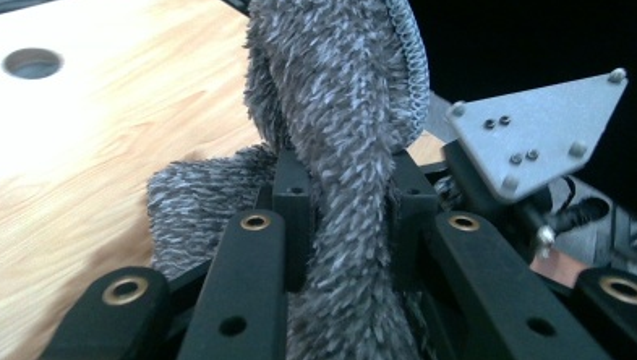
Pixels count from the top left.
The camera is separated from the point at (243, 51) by 17.4 in.
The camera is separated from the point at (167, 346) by 2.4 in.
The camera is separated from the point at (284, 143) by 4.6 in.
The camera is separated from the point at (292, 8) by 3.7 in.
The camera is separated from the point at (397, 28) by 4.0 in.
